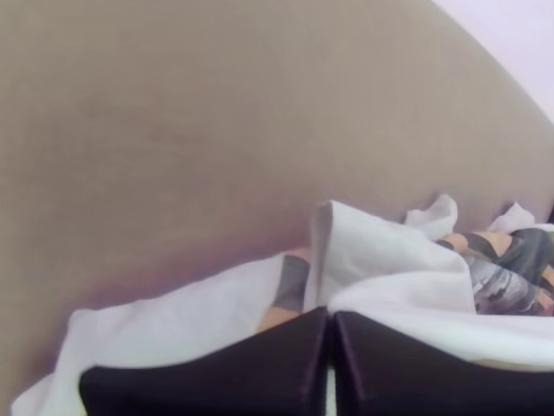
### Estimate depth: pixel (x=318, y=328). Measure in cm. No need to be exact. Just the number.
8

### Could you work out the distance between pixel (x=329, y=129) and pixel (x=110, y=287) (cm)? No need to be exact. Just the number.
14

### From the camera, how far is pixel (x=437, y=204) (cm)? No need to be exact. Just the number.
27

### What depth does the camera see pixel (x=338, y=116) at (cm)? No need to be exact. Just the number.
21

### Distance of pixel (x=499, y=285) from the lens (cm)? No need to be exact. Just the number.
25

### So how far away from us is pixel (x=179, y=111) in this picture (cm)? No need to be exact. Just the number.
16

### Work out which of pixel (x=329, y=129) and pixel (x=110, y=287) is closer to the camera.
pixel (x=110, y=287)

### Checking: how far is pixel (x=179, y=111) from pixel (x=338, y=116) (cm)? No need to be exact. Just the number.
9

